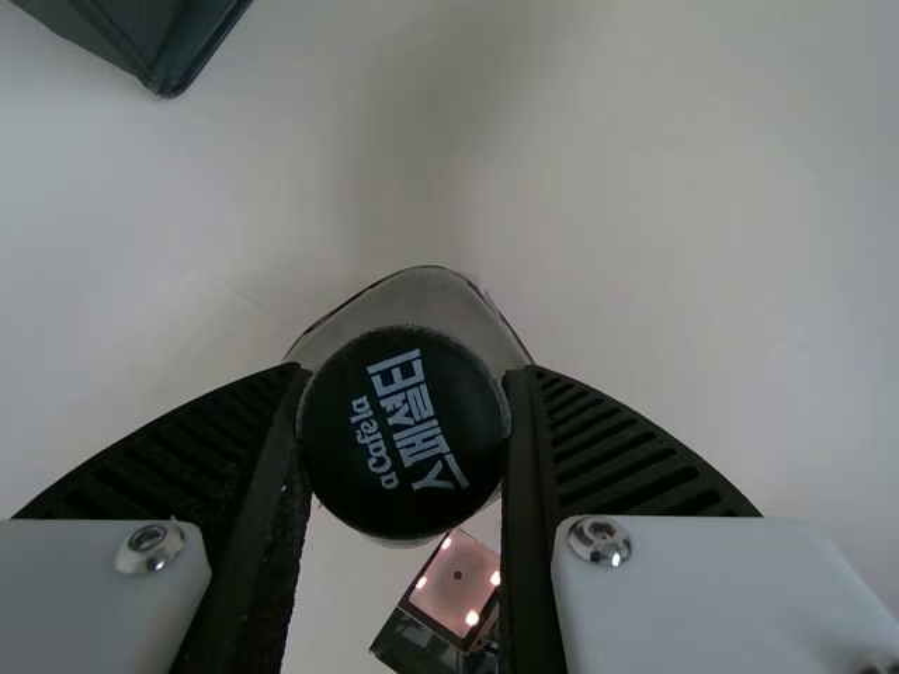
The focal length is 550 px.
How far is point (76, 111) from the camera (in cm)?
28.2
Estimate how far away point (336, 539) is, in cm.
25.9
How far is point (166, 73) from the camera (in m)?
0.27
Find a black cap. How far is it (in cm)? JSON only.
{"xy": [403, 414], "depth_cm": 10.0}
